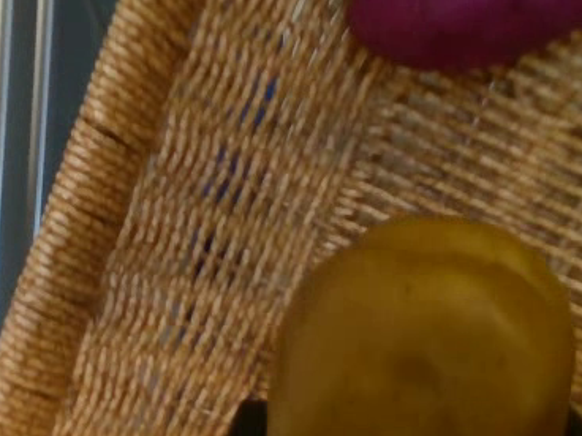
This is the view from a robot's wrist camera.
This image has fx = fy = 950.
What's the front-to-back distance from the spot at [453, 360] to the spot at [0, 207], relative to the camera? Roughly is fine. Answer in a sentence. My estimate is 0.21 m.
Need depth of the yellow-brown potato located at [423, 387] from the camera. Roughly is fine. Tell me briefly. Maybe 0.15 m.
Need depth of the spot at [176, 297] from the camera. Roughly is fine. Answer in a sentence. I'd say 0.26 m.
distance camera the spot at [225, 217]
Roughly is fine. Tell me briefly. 0.26 m or so.
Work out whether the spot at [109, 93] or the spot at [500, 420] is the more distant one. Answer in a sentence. The spot at [109, 93] is the farther one.
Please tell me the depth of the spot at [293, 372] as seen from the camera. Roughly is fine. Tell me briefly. About 0.16 m from the camera.
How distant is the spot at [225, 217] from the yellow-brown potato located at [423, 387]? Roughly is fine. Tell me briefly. Just about 0.12 m.
